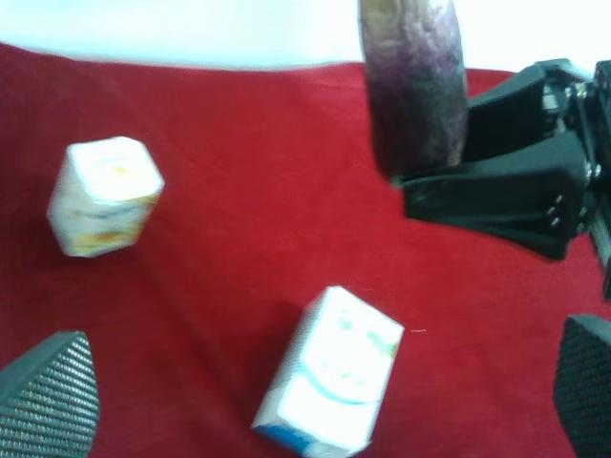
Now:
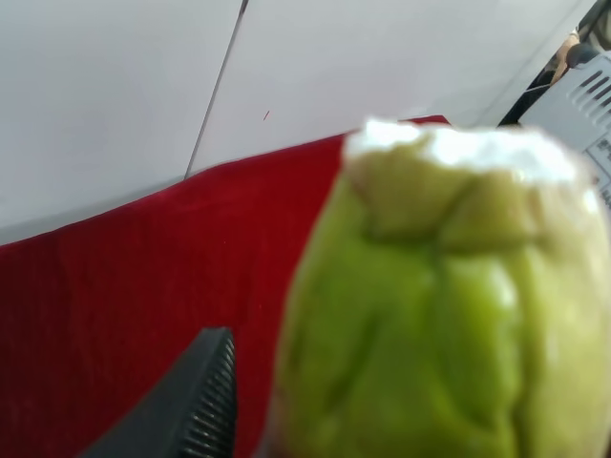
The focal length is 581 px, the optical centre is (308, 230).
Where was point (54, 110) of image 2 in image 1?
out of view
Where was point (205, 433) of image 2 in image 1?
on the gripper
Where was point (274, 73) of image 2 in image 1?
out of view
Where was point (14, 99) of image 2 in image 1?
out of view
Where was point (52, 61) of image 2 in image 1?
out of view
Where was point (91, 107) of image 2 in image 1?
out of view
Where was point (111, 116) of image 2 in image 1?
out of view
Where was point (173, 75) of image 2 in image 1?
out of view
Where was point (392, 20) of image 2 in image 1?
out of view
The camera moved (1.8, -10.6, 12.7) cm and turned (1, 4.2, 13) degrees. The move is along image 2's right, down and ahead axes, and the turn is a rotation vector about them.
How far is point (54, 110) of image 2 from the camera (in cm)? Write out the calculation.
Same point in image 1: out of view, so can't triangulate
Depth by eye ~ 33.1 cm
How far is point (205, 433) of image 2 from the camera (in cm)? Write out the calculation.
Same point in image 1: it moves with the camera, so can't triangulate
Depth by eye ~ 8.0 cm
